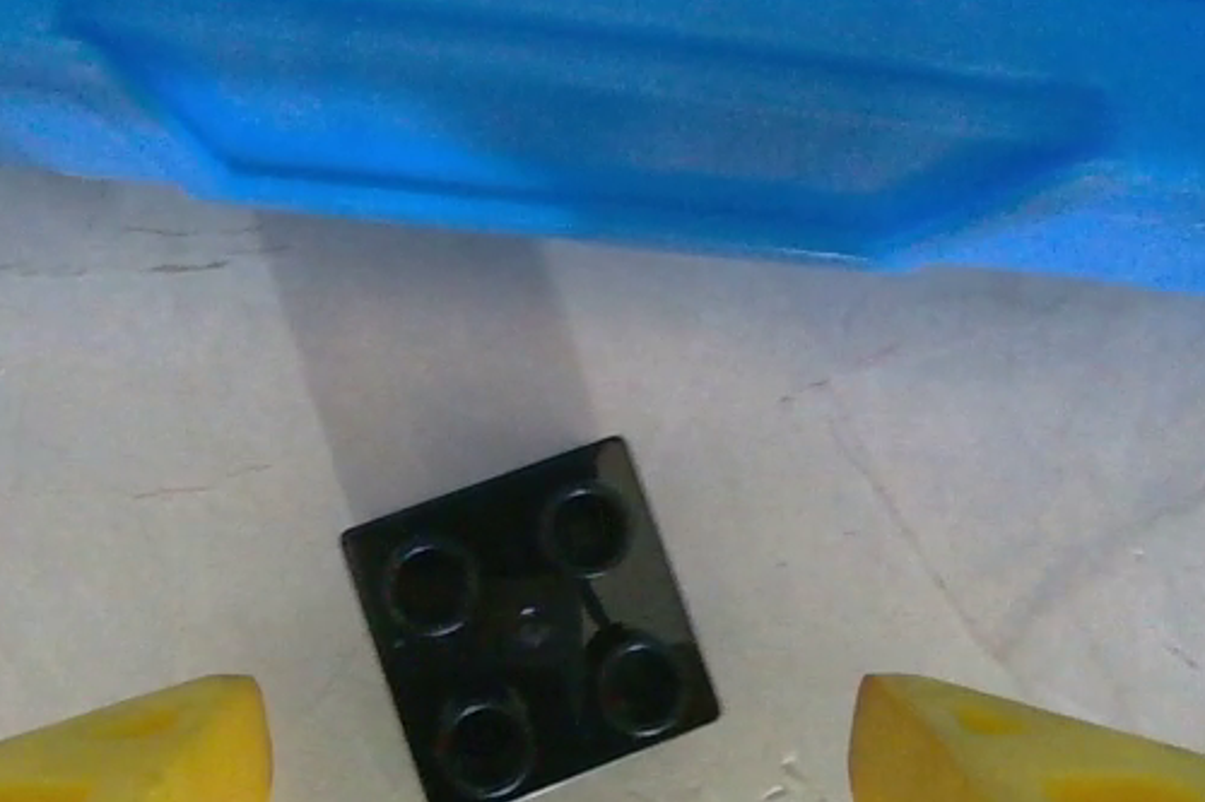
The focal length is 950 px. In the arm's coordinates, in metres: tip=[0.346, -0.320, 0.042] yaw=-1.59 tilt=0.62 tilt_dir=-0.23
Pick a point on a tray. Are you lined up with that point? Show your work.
Tray: pixel (589, 104)
Going straight down, the gripper lands at: (557, 728)
Offset right in the image ≈ -0.002 m
Offset up in the image ≈ 0.051 m
Image right, in the arm's axes = (cos(yaw), sin(yaw)) = (cos(-1.59), sin(-1.59)) = (-0.019, -1.000)
Image up, in the arm's axes = (-sin(yaw), cos(yaw)) = (1.000, -0.019)
Move = offset right × image right + offset up × image up = -0.002 × (-0.019, -1.000) + 0.051 × (1.000, -0.019) = (0.051, 0.001) m
Goal = tip + move = (0.346, -0.320) + (0.051, 0.001) = (0.397, -0.319) m
Distance to move = √(0.051² + 0.001²) = 0.051 m
Lined up (within 0.02 m)? 0.051 ≥ 0.02, so no
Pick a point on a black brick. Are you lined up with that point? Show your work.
Black brick: pixel (528, 629)
Going straight down, the gripper lands at: (557, 728)
Offset right in the image ≈ -0.002 m
Offset up in the image ≈ 0.010 m
Image right, in the arm's axes = (cos(yaw), sin(yaw)) = (cos(-1.59), sin(-1.59)) = (-0.019, -1.000)
Image up, in the arm's axes = (-sin(yaw), cos(yaw)) = (1.000, -0.019)
Move = offset right × image right + offset up × image up = -0.002 × (-0.019, -1.000) + 0.010 × (1.000, -0.019) = (0.010, 0.002) m
Goal = tip + move = (0.346, -0.320) + (0.010, 0.002) = (0.356, -0.318) m
Distance to move = √(0.010² + 0.002²) = 0.010 m
Lined up (within 0.02 m)? 0.010 < 0.02, so yes
